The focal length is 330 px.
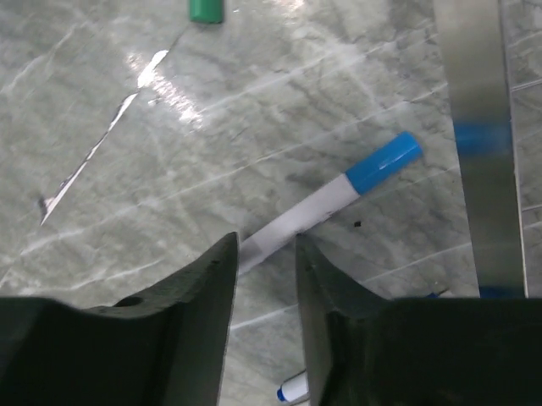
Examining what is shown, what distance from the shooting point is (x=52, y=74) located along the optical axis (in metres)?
0.14

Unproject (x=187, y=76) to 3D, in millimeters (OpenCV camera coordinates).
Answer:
(-37, -51, 135)

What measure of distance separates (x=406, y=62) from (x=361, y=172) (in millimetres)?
46

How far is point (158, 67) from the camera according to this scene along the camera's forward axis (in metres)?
0.14

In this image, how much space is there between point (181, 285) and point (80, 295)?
126 millimetres

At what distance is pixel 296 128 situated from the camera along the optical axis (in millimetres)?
140

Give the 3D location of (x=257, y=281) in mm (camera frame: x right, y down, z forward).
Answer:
(-10, 41, 169)

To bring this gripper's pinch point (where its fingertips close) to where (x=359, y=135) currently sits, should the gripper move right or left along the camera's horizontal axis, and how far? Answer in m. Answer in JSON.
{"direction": "right", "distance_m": 0.040}

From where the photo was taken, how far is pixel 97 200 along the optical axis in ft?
0.52

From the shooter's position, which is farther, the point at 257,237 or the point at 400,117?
the point at 257,237

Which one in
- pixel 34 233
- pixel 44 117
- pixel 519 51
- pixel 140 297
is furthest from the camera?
pixel 34 233

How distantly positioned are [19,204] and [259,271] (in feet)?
0.40

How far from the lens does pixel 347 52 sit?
0.13m

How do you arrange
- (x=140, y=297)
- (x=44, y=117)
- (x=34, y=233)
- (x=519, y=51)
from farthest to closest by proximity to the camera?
(x=34, y=233), (x=44, y=117), (x=519, y=51), (x=140, y=297)

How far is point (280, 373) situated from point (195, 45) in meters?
0.17

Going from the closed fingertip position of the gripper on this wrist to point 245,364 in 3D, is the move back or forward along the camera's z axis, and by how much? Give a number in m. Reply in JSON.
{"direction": "forward", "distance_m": 0.040}

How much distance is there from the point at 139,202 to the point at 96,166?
0.082ft

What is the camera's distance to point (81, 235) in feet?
0.54

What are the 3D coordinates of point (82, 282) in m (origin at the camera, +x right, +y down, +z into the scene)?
(-0.104, 0.043, 0.176)

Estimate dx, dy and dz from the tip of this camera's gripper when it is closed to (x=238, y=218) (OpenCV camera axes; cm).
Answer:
(-1.3, -1.0, 0.8)

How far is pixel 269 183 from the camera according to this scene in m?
0.15

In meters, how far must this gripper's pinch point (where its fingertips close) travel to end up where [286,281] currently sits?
0.03

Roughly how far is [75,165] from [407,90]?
0.15 meters

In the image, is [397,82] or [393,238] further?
[393,238]

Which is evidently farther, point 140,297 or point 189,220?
point 189,220

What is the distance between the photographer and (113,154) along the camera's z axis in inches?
5.88

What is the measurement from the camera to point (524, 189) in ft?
0.47
